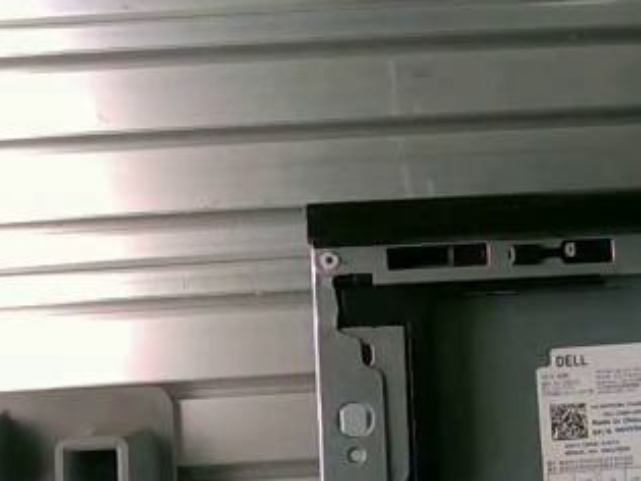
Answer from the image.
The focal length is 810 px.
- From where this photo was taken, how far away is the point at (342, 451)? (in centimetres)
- 20.3 centimetres.
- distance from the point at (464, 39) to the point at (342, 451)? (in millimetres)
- 253 millimetres.
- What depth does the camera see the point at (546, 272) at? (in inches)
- 8.3 inches.
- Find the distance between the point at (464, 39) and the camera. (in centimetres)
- 39.6 centimetres.
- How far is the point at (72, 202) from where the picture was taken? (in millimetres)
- 397 millimetres.
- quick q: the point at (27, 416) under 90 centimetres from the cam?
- Yes.
